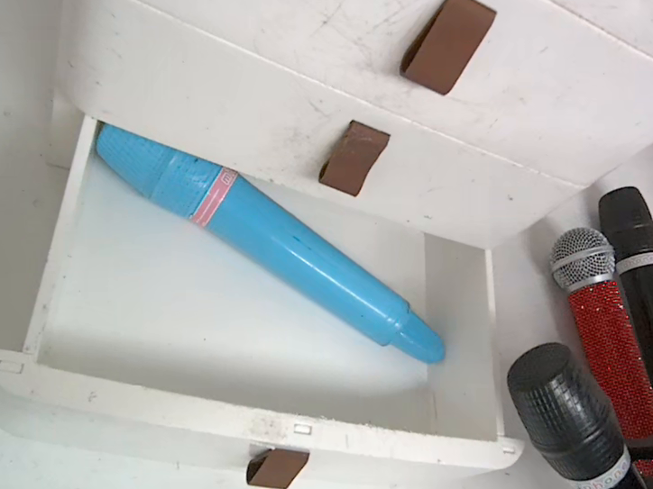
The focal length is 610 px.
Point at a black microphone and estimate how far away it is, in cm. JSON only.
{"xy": [563, 404], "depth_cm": 30.8}
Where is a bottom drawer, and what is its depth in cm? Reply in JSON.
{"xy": [178, 359], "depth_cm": 33.9}
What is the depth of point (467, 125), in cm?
28.3
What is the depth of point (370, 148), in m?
0.290
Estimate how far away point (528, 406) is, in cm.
31.6
